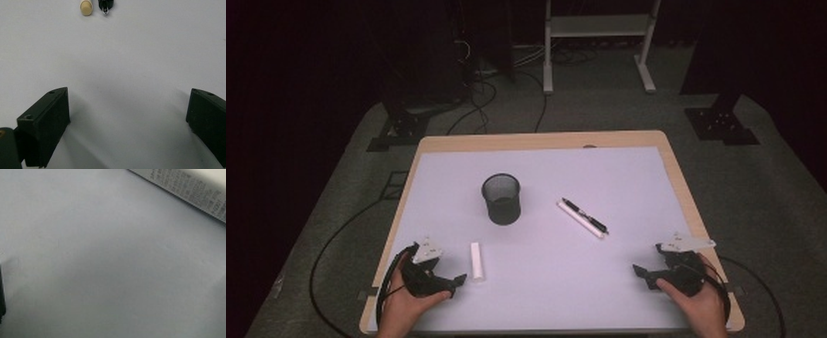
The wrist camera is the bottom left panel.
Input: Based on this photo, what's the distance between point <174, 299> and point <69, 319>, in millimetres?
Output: About 41 millimetres.
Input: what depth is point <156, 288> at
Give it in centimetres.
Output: Looks like 10.3 centimetres.
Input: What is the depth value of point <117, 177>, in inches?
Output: Approximately 4.9 inches.
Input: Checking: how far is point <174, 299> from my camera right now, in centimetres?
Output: Estimated at 10.2 centimetres.
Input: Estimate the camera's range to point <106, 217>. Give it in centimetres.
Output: Looks like 11.6 centimetres.
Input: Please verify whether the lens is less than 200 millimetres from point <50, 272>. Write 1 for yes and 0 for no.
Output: 1
